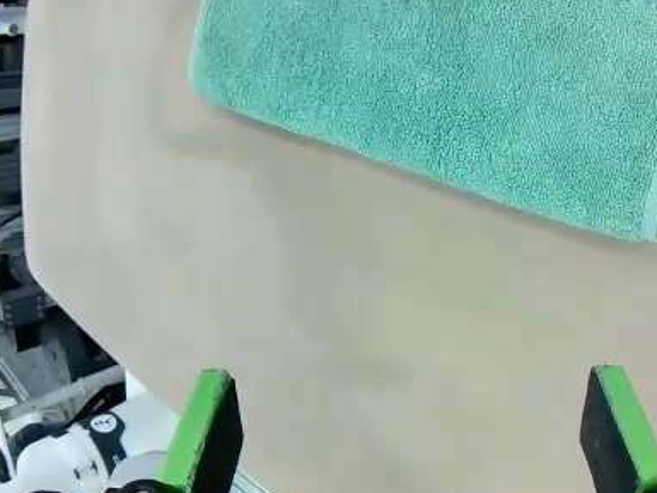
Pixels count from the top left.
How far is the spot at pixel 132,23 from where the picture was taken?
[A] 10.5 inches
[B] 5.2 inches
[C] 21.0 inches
C
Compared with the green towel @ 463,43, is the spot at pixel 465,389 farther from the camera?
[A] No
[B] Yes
B
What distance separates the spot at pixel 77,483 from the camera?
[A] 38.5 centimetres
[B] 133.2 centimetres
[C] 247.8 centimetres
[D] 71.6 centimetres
D
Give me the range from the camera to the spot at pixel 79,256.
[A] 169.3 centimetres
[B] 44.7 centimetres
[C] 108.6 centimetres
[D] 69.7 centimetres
D
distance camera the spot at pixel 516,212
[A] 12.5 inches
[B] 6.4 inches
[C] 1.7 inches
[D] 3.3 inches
A
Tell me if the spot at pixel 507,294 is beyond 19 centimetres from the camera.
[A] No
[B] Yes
B
